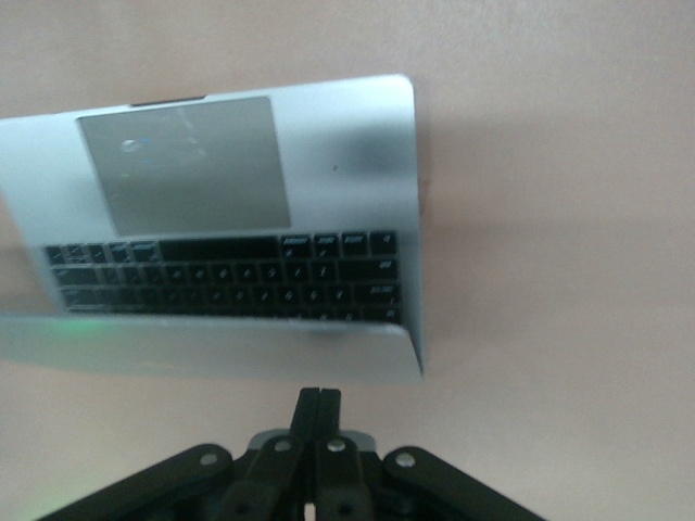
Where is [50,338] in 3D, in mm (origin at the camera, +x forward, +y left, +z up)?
(300, 216, -55)

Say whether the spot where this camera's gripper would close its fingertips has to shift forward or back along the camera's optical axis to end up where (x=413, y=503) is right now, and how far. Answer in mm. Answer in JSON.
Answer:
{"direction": "back", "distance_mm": 62}

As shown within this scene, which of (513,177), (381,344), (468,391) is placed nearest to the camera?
(513,177)

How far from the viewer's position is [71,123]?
280 millimetres

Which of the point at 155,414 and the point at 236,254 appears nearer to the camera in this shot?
the point at 236,254

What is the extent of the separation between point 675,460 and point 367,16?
1.262 ft

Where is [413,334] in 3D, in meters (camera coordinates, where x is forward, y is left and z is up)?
(0.302, -0.045, -0.052)

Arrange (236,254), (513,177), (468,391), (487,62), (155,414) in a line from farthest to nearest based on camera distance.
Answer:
(155,414), (468,391), (236,254), (513,177), (487,62)

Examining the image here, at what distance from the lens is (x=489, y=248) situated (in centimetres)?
27.4

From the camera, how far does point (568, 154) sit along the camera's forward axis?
244 mm

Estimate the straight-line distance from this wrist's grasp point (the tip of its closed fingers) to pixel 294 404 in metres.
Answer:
0.205

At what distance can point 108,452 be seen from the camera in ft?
1.388

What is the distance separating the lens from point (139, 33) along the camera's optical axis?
0.835 ft

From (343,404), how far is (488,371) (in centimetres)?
11.9

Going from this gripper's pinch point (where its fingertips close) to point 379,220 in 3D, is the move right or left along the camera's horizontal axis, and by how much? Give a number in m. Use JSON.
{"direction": "right", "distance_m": 0.030}

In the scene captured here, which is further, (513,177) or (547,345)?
(547,345)

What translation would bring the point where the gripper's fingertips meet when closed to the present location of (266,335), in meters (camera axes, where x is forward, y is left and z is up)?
(0.105, 0.043, 0.013)

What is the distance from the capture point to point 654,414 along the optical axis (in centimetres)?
30.5

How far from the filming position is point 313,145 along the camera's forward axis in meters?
0.258

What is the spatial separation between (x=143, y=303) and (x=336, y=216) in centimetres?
17.7

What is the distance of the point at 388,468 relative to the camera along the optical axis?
107mm

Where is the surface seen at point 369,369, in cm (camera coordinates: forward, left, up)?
(31.2, -1.4, -8.0)

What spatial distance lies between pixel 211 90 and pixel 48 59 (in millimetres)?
112

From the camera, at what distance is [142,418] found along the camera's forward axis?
0.394m

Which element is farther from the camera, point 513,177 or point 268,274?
point 268,274

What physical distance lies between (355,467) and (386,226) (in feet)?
0.599
